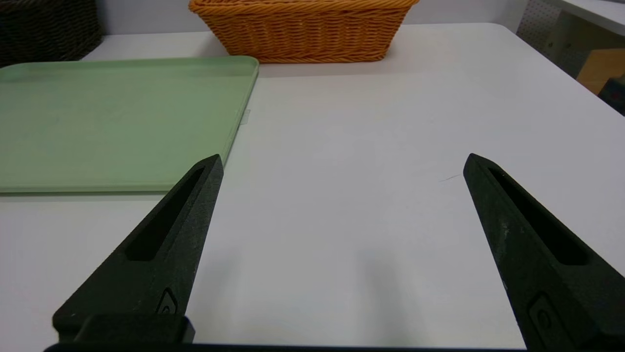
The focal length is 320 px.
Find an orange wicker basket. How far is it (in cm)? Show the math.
Position in the image: (279, 31)
Edge pixels: (212, 31), (396, 31)
Apparent size = 396 - 212 = 184 px
Actual size ≈ 24.4 cm
Distance = focal length * actual size / apparent size = 320 * 24.4 / 184 = 42.4 cm
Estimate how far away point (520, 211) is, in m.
0.09
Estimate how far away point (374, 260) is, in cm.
21.2
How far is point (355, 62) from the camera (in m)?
0.45
